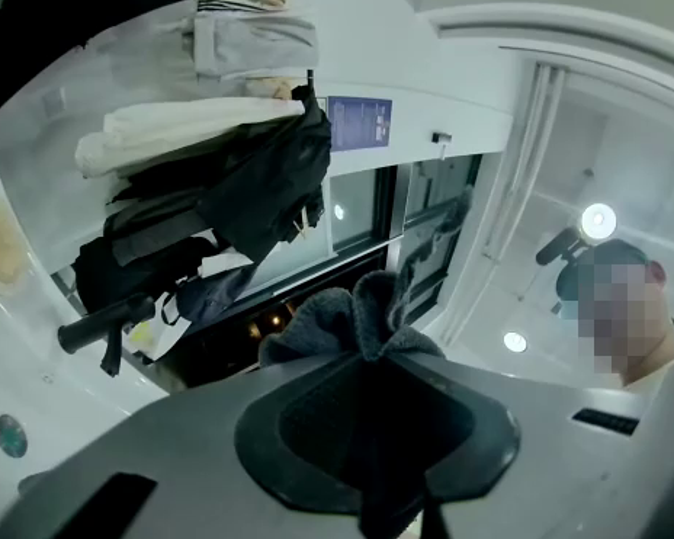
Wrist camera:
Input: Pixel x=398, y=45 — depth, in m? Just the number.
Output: 0.856
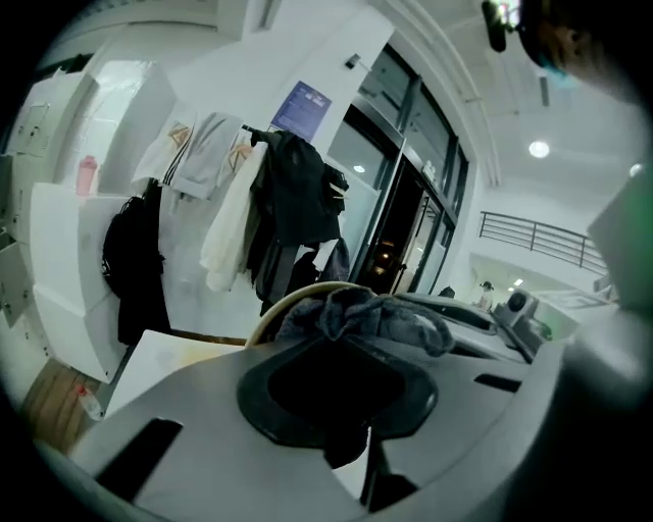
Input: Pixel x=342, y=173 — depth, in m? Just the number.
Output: 0.857
